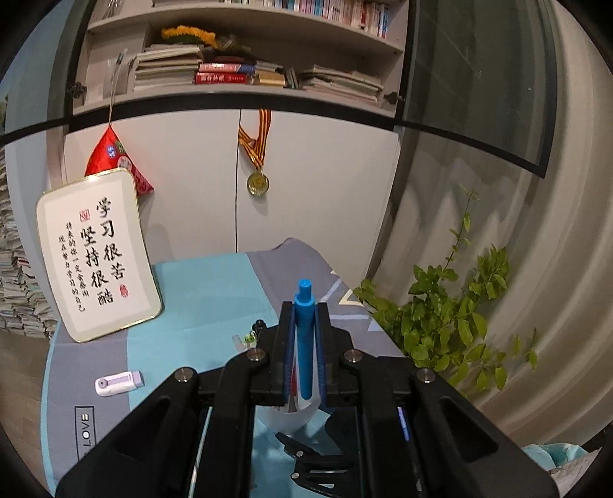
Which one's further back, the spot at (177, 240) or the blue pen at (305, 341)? the spot at (177, 240)
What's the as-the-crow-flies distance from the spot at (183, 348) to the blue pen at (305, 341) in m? ~0.253 metres
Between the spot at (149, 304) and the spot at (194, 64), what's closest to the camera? the spot at (149, 304)
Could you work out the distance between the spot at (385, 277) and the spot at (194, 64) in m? ~1.054 metres
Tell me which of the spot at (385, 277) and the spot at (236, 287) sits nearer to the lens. the spot at (236, 287)
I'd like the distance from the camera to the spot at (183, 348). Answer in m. ~0.280 metres
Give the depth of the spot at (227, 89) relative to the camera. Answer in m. ~0.453 metres
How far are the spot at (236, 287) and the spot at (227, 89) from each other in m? ~0.470 metres
